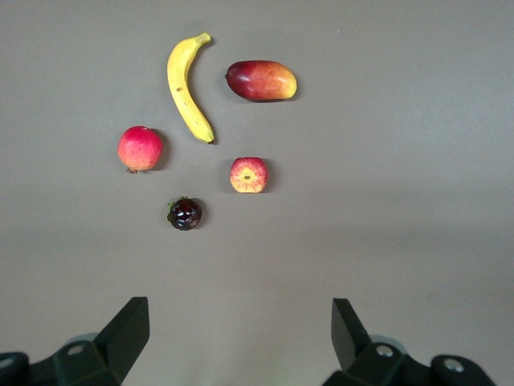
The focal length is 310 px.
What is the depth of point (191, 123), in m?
0.557
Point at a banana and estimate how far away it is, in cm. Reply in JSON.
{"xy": [182, 55], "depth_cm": 54.3}
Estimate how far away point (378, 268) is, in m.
0.605
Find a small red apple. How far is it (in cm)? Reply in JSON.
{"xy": [249, 170], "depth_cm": 53.2}
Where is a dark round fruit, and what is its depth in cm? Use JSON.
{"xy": [185, 215], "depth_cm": 56.9}
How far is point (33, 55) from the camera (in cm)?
58.8
